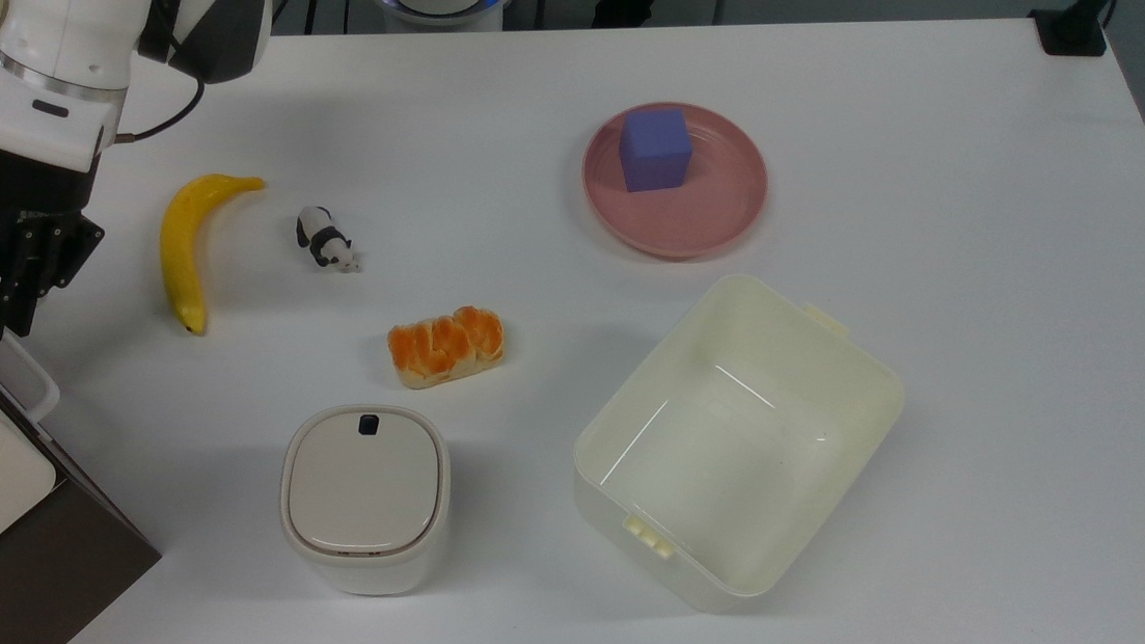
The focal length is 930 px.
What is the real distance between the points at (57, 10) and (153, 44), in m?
0.113
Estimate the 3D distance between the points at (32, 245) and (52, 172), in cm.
7.0
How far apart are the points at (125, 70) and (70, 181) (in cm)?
9.0
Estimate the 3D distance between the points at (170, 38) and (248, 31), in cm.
5.8
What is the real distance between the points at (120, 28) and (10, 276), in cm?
21.1
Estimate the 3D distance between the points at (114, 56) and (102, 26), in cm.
2.6
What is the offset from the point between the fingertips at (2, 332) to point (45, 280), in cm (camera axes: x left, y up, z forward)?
-3.9, 4.1, -0.9
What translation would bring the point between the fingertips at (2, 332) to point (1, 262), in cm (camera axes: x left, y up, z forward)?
-2.2, 5.2, -4.0
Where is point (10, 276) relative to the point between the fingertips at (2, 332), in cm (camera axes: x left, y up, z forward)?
-3.4, 4.0, -5.0
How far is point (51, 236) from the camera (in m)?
0.707
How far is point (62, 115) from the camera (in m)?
0.613
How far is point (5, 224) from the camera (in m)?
0.672
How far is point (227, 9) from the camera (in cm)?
69.5
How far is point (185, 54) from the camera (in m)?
0.710
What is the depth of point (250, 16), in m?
0.705
